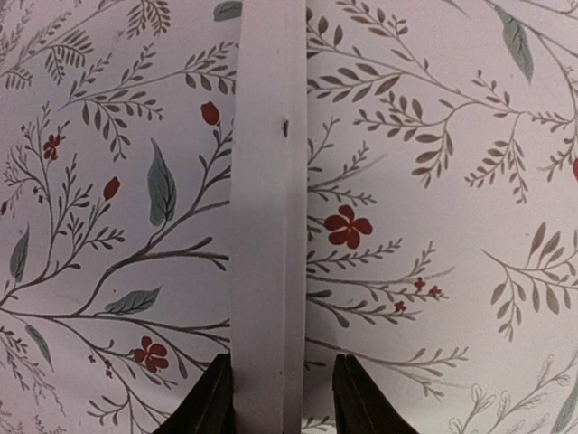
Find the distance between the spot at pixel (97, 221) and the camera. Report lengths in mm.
111 millimetres.
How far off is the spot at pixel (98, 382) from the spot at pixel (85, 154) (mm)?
103 millimetres.
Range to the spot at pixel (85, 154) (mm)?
113 millimetres.
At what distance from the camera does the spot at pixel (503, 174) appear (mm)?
94 millimetres.
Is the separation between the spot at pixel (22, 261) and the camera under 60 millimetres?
No.
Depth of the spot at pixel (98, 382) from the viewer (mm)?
108 millimetres.
